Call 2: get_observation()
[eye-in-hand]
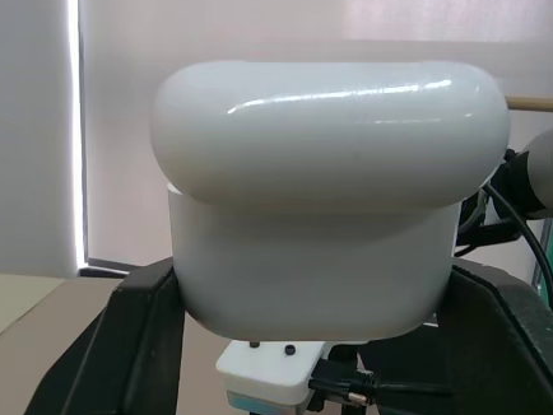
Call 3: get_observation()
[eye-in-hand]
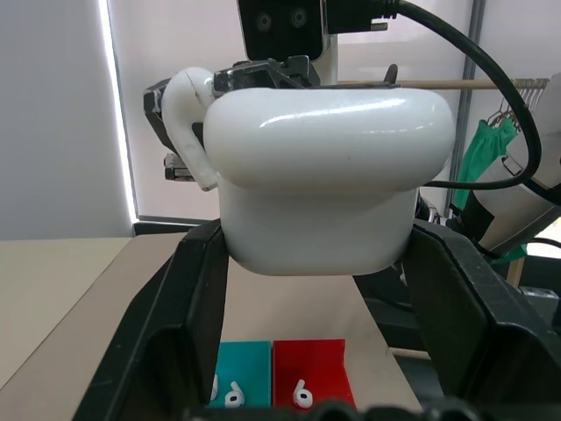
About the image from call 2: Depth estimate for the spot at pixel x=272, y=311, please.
The distance from the camera to the spot at pixel x=272, y=311 comes out to 9.0 cm.
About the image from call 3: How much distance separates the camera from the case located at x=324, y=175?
Measured from the camera, the case located at x=324, y=175 is 7.1 cm away.
